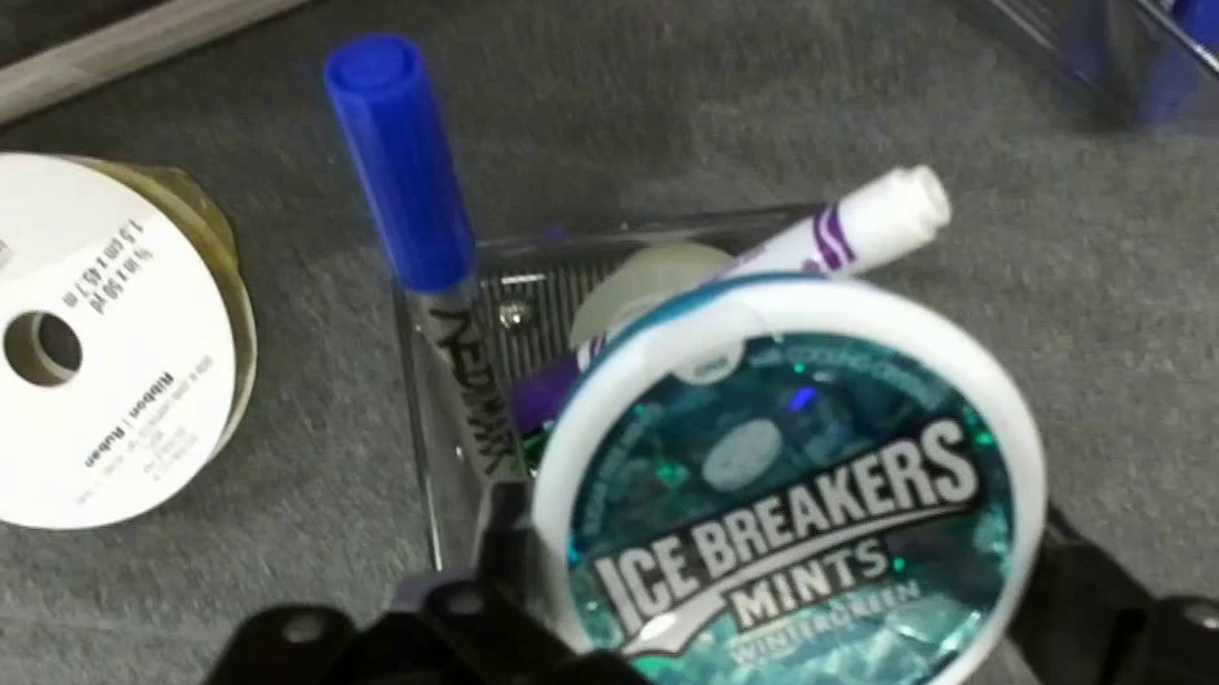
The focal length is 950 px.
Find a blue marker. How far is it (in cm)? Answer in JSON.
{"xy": [377, 85], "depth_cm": 14.2}
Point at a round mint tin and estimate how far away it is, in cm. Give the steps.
Location: (790, 489)
Edge pixels: (584, 378), (1003, 628)
Span in pixels = sqrt((1003 - 584)^2 + (628 - 378)^2) = 488 px
True span ≈ 7.6 cm
Depth = focal length * true span / span in pixels = 950 * 7.6 / 488 = 14.8 cm
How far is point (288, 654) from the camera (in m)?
0.104
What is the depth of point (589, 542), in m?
0.143
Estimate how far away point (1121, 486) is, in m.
0.306
